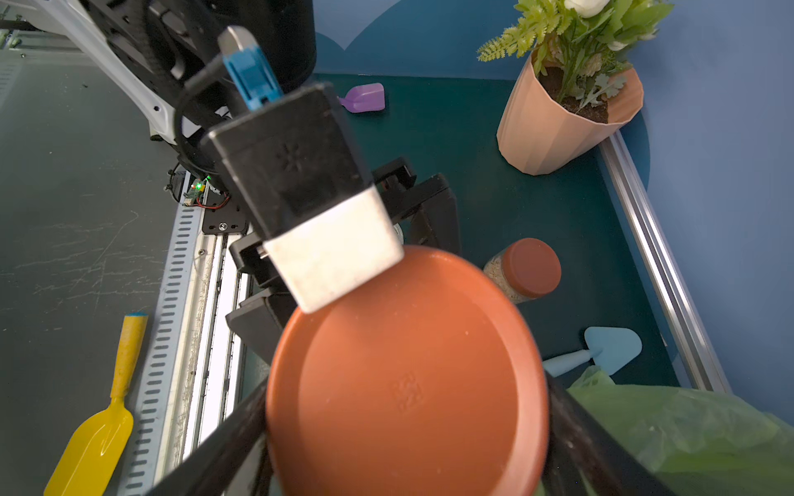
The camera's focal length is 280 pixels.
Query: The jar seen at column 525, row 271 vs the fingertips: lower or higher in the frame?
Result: In the frame, the jar seen at column 525, row 271 appears higher than the fingertips.
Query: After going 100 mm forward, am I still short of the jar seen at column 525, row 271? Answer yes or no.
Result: yes
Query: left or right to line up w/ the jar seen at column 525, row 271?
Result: Right for the jar seen at column 525, row 271.
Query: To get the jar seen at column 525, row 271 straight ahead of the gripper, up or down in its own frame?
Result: Go down.
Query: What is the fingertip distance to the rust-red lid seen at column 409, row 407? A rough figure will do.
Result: That's about 23 mm.
